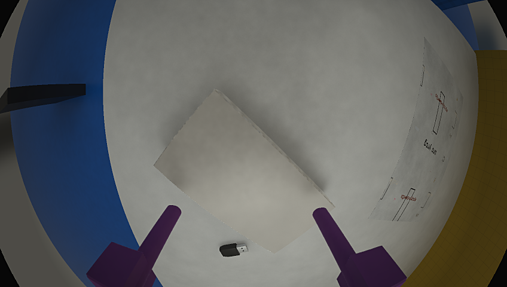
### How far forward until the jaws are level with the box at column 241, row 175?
2 cm

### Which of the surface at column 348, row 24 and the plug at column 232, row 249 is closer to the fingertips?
The plug at column 232, row 249

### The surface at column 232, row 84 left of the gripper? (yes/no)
Yes

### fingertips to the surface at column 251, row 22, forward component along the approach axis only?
5 cm

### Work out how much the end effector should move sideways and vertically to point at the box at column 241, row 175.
0 cm left, then 2 cm up

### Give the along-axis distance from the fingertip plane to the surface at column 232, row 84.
5 cm

